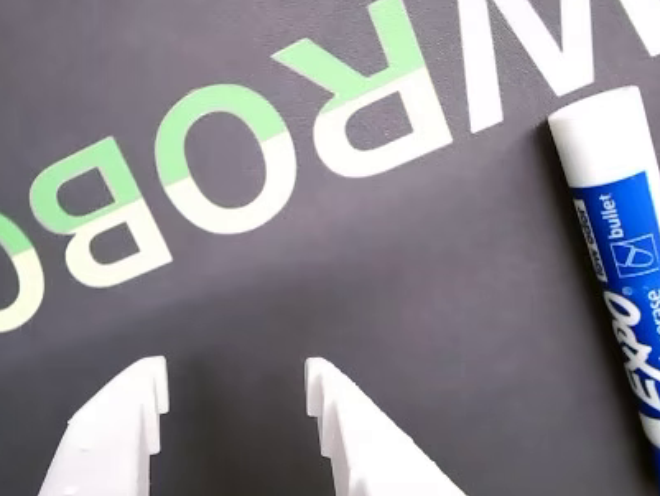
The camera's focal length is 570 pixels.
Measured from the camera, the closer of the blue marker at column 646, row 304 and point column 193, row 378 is the blue marker at column 646, row 304.
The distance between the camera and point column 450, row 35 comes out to 0.150 m.
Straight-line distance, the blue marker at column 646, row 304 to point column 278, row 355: 0.096 m.
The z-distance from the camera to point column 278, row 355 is 0.173 m.
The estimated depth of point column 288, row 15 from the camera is 0.151 m.
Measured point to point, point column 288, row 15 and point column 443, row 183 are 0.060 m apart.
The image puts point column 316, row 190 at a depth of 0.161 m.
